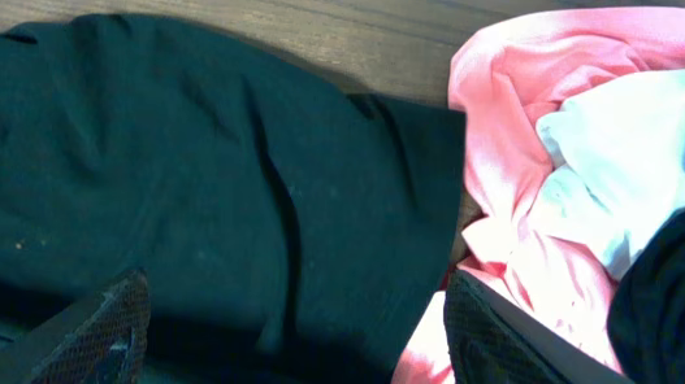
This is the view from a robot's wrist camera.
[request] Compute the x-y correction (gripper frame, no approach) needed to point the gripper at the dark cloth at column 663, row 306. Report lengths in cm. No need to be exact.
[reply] The alignment correction needed for the dark cloth at column 663, row 306 in the gripper's own frame is 16 cm to the right and 7 cm down.
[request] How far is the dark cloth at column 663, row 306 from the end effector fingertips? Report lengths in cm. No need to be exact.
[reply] About 19 cm from the dark cloth at column 663, row 306.
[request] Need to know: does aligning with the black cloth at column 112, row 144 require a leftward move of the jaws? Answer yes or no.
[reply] Yes.
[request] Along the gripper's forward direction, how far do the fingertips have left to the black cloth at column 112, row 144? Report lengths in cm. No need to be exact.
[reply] I'd say 19 cm.
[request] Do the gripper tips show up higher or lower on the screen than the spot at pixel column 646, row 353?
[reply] The gripper tips are higher in the picture.
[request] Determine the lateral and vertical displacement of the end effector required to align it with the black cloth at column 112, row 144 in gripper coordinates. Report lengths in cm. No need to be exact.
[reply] Shift 13 cm to the left and 5 cm down.
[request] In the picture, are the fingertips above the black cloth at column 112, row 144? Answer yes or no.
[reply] No.
